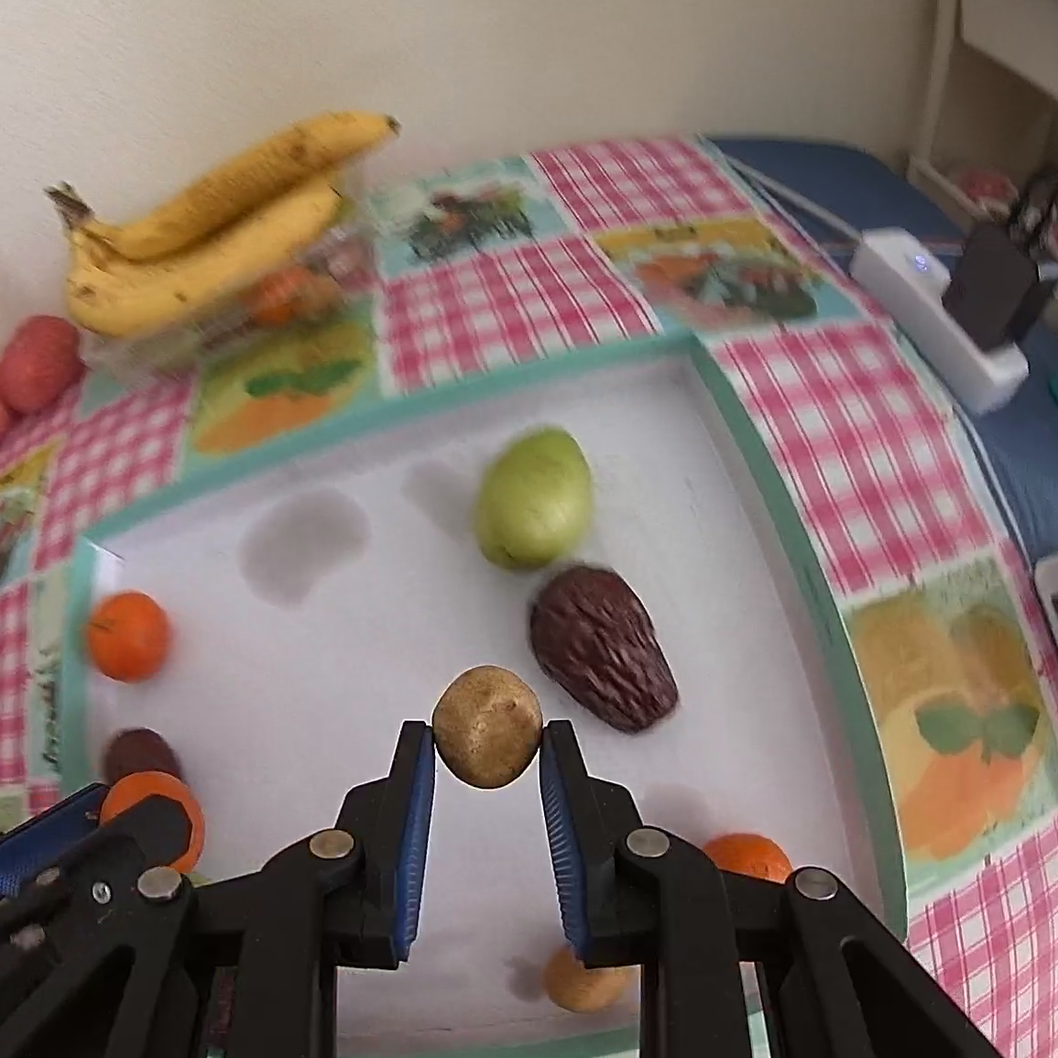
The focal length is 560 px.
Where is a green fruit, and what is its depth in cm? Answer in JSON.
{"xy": [536, 499], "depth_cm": 17.1}
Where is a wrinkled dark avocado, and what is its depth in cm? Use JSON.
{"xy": [592, 636], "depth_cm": 15.8}
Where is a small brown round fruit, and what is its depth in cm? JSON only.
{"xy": [485, 718], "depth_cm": 11.3}
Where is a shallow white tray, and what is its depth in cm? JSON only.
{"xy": [327, 590], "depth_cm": 21.2}
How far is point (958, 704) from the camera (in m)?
0.154
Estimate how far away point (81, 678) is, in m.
0.204
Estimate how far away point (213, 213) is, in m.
0.236
